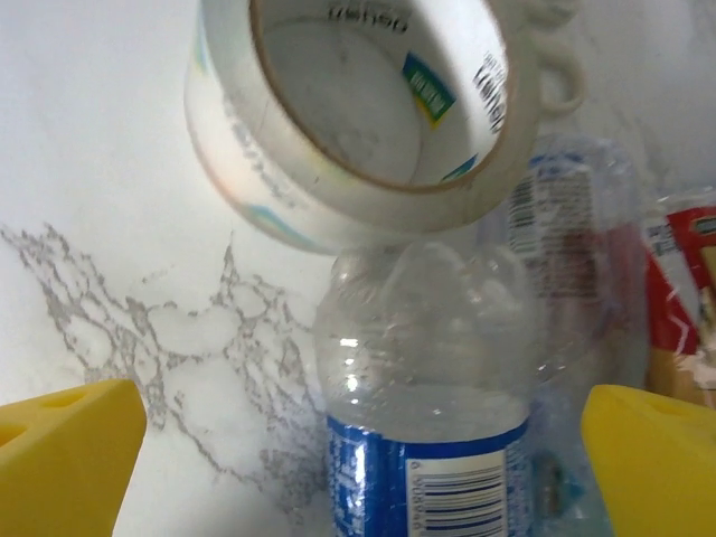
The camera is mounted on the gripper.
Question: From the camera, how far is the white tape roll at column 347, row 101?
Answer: roughly 6.3 inches

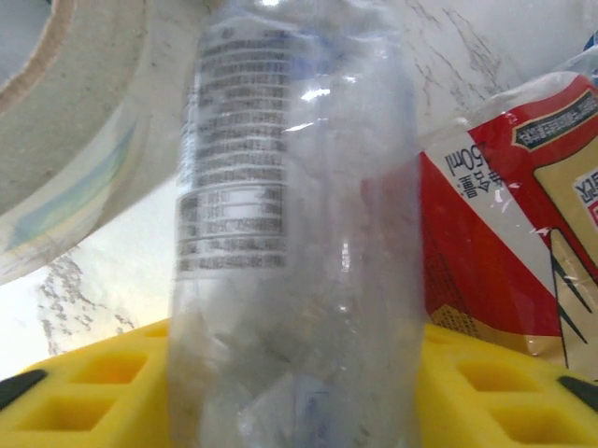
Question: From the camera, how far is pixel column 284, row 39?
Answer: roughly 2.8 inches

